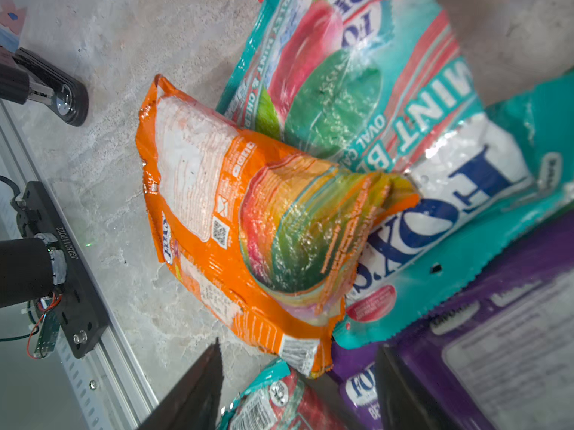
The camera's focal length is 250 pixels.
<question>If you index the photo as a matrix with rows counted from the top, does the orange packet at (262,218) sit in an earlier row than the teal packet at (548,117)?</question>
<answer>No</answer>
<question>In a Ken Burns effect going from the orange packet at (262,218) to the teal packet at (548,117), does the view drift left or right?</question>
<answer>Right</answer>
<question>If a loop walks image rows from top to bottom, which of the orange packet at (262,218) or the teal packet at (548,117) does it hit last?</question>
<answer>The orange packet</answer>
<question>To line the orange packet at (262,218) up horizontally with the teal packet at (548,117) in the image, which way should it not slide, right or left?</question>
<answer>Left</answer>
